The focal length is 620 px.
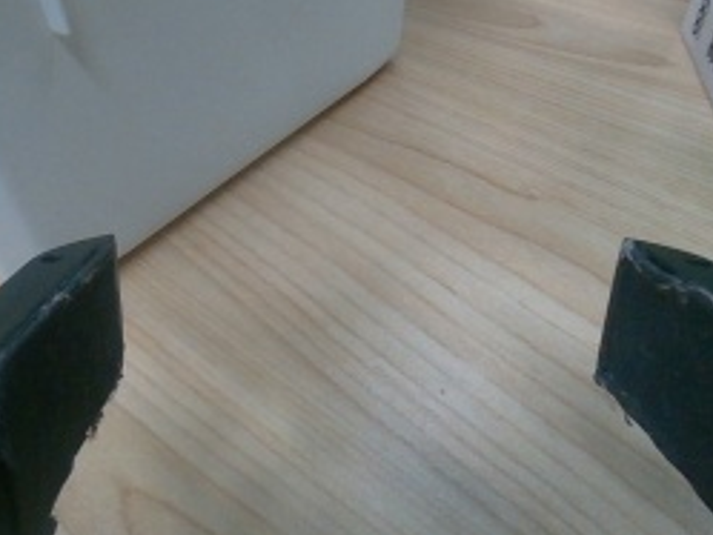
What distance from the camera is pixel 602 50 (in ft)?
0.775

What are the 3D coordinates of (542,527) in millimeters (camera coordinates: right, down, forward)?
(34, 48, 120)

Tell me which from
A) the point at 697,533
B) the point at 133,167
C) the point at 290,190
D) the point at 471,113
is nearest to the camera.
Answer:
the point at 697,533

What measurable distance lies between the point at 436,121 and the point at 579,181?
0.049m

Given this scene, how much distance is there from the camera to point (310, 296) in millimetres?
156

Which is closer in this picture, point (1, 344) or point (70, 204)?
point (1, 344)

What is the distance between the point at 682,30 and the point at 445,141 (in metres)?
0.114

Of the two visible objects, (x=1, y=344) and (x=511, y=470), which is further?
(x=511, y=470)

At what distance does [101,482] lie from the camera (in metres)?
0.123

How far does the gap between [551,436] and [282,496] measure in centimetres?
5.6

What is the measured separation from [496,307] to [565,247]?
2.9cm

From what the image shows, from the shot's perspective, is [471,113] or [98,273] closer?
[98,273]

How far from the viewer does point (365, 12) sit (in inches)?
7.72

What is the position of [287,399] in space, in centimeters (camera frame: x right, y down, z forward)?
(-1.5, 2.9, 13.7)

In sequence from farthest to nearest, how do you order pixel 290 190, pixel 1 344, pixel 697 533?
pixel 290 190, pixel 697 533, pixel 1 344

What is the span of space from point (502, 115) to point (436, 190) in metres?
0.044

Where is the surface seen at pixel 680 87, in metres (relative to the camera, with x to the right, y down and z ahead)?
(0.109, -0.062, 0.220)

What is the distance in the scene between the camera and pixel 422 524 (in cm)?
12.0

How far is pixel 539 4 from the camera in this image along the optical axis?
26.1cm

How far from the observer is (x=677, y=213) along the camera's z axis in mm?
177

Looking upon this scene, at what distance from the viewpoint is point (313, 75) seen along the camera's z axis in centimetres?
18.9

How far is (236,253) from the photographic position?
16.5cm

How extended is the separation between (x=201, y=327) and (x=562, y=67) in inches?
6.36
